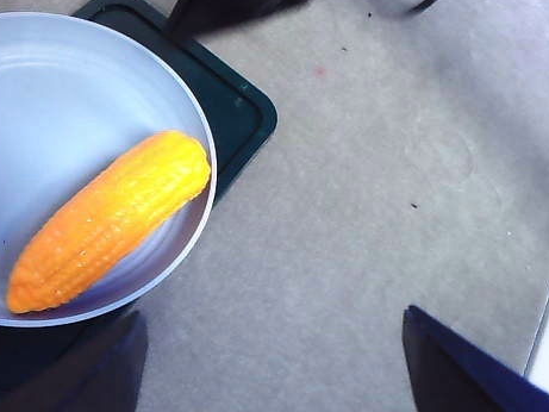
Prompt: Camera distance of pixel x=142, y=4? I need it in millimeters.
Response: 415

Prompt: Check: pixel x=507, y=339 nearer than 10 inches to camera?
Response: no

